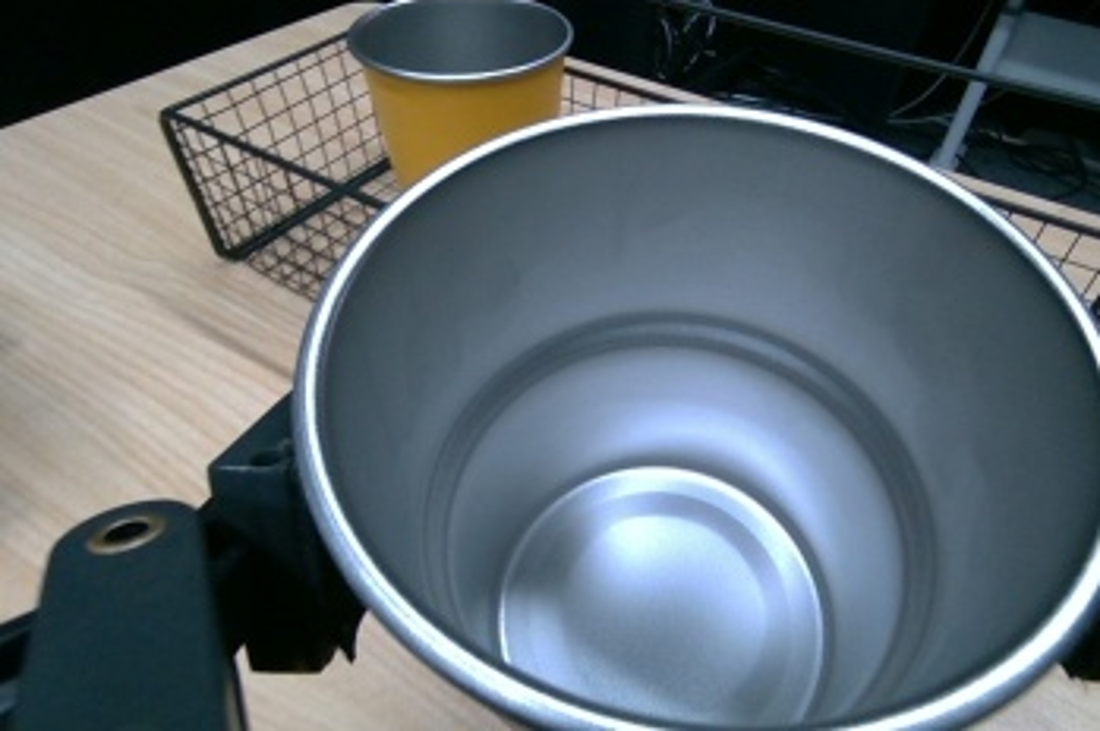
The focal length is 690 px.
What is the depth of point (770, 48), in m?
1.865
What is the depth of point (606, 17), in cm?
147.0
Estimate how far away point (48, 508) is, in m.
0.237
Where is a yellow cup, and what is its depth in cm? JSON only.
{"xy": [458, 48], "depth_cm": 30.2}
